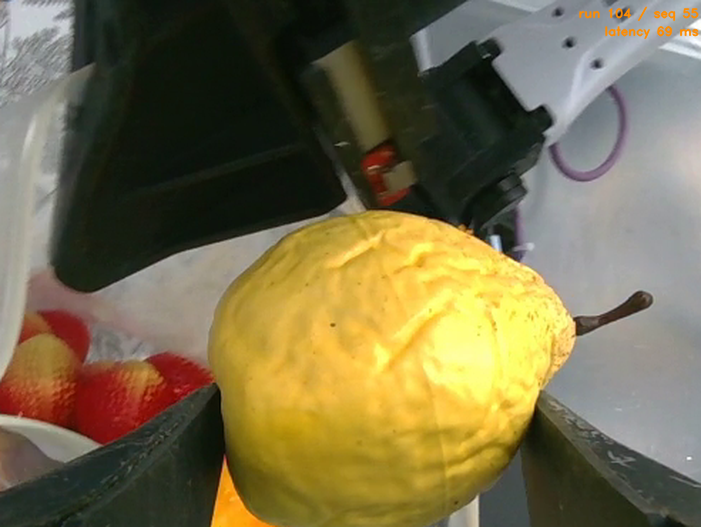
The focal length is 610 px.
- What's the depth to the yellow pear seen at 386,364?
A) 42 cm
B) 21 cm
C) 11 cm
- C
